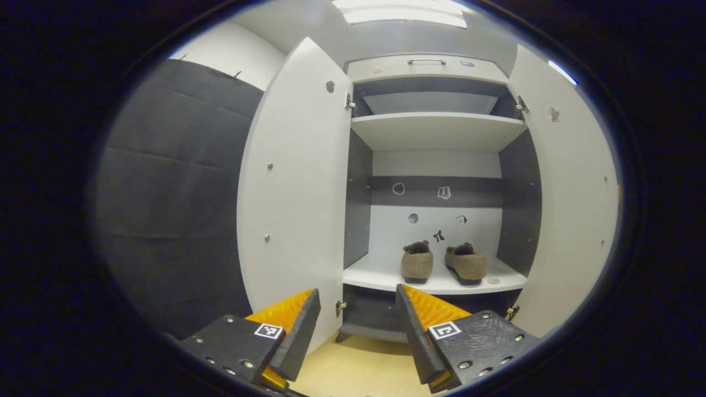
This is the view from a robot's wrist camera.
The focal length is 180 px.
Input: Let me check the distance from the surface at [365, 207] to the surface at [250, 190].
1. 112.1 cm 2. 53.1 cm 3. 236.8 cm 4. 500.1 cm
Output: 2.
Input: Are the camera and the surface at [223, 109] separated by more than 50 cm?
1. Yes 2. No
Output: 1.
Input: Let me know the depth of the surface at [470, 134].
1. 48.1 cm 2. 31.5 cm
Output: 1.
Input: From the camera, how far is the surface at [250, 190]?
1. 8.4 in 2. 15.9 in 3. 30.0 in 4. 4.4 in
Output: 1.
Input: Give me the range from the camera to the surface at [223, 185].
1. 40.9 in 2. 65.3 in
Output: 1.
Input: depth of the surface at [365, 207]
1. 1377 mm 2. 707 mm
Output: 2.
